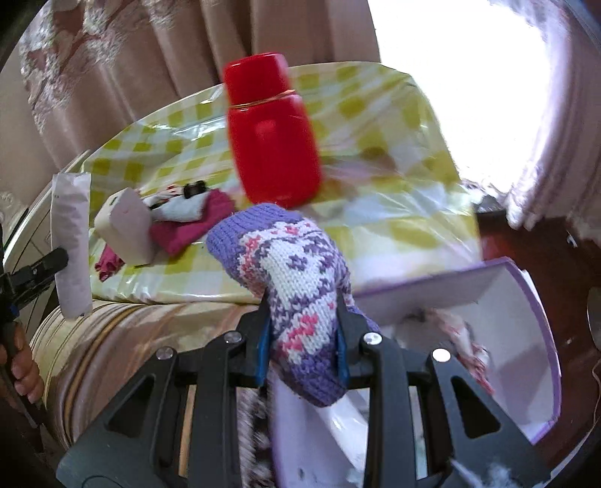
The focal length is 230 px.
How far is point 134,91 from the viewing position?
0.534m

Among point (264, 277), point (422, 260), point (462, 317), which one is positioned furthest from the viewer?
point (462, 317)

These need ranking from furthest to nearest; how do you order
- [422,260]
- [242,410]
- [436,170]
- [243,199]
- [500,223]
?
1. [500,223]
2. [243,199]
3. [436,170]
4. [422,260]
5. [242,410]

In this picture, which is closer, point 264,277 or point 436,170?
point 264,277

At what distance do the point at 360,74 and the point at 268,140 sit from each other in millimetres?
437

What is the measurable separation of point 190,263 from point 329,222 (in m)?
0.211

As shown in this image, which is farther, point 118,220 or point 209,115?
point 209,115

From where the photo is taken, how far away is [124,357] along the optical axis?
14.9 centimetres

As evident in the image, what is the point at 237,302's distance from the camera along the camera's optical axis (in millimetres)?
267

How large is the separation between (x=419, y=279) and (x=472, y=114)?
88.1cm

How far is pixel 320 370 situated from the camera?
0.081m

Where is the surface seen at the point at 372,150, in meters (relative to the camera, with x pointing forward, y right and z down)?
(0.410, 0.133, -0.160)

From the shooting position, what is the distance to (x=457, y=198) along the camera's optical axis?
0.961 feet

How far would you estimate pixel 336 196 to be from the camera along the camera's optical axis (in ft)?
1.165

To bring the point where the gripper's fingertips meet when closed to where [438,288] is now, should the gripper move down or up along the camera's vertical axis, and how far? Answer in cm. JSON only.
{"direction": "down", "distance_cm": 2.7}

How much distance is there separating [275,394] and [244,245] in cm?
15.1

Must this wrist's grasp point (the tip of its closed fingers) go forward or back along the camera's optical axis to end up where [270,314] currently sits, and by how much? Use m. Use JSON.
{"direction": "back", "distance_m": 0.036}

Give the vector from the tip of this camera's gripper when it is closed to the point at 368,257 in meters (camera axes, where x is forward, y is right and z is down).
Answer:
(0.141, 0.077, -0.009)

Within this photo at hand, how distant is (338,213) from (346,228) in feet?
0.107

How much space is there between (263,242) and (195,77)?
2.441 feet

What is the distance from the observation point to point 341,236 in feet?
0.982

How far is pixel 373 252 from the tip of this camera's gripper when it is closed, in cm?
16.9

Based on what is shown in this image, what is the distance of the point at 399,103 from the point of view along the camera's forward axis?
34.0cm

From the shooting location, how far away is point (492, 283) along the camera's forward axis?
0.798 ft

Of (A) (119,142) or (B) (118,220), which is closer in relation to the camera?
(B) (118,220)

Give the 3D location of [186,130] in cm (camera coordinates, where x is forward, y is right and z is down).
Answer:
(62.8, -37.6, -33.8)

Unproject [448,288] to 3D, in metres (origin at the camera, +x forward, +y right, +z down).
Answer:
(0.240, 0.178, 0.066)
